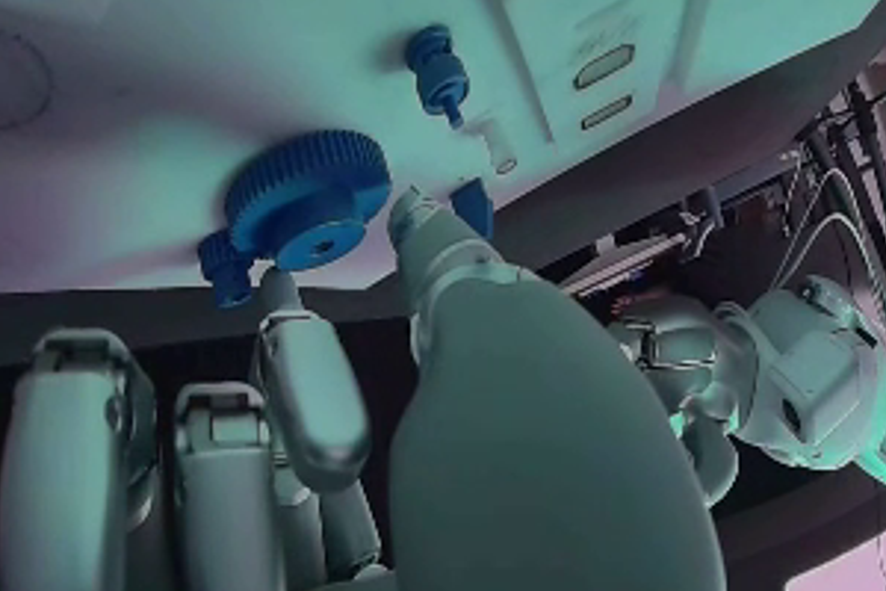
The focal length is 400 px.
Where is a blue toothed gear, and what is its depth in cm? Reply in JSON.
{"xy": [308, 199], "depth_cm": 12.1}
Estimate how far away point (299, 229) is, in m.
0.12
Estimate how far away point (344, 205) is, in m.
0.12
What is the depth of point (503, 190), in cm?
22.1
